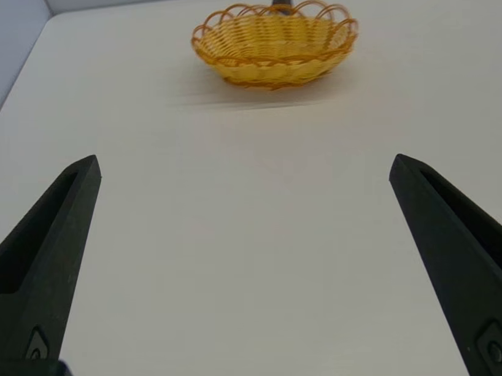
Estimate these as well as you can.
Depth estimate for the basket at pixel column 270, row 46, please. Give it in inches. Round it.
About 19 in.
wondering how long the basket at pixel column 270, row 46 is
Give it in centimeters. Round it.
Probably 17 cm.
